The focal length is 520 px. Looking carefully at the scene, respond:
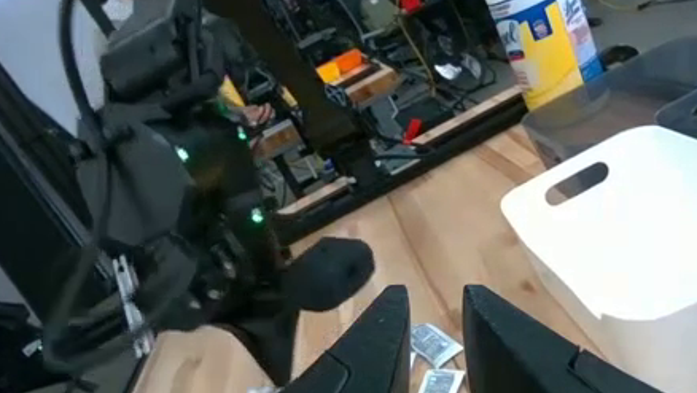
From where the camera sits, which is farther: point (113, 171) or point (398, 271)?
point (398, 271)

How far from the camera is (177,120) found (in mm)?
326

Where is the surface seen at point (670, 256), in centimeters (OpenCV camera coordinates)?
(24.0, 4.5, 36.5)

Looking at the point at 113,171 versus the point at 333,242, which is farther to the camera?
the point at 333,242

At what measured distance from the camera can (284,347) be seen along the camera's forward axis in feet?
1.29

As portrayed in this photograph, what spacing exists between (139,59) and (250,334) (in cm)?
19.9

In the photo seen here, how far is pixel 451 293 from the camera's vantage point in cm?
47.5

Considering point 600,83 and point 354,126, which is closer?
point 600,83

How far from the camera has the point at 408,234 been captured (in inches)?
24.76

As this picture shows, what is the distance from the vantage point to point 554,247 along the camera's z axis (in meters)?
0.41

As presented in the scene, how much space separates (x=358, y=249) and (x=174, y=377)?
1.179 ft

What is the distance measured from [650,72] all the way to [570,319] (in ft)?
1.05

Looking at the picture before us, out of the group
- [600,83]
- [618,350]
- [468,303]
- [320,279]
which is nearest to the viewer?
[468,303]

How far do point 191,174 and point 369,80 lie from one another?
1656mm

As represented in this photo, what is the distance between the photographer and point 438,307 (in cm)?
46.5

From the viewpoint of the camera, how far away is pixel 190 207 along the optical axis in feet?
0.99

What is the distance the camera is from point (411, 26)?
157.06 inches

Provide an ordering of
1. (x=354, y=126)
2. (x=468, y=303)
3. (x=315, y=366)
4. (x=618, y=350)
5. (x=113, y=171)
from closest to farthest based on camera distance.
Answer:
1. (x=315, y=366)
2. (x=468, y=303)
3. (x=618, y=350)
4. (x=113, y=171)
5. (x=354, y=126)

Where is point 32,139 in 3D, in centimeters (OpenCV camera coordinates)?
(-40.3, -7.2, 71.1)

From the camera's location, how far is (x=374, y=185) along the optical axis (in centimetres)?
79.6

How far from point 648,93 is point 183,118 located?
478 millimetres

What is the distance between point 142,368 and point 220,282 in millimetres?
426

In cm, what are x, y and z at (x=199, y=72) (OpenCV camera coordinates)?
(-9.1, -7.6, 33.8)
